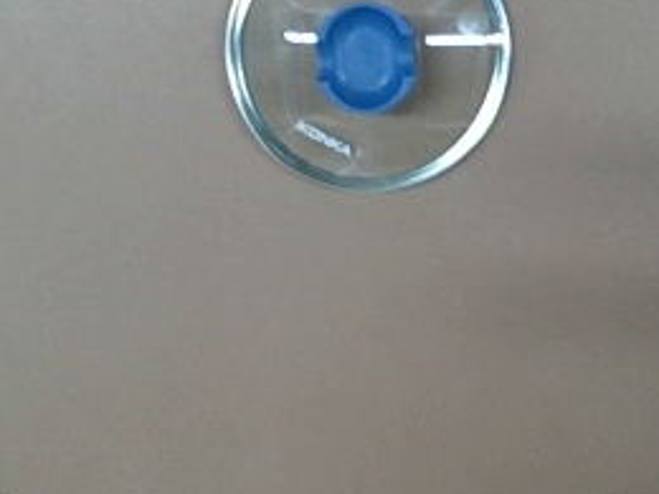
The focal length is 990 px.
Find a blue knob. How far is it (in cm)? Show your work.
Location: (368, 44)
Edges: (367, 3), (367, 112)
Span in the image = 112 - 3 = 109 px
True span ≈ 6.1 cm
Distance from the camera = focal length · true span / span in the image = 990 · 6.1 / 109 = 55.4 cm
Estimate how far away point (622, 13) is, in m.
0.602
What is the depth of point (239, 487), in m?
0.662
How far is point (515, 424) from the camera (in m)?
0.650
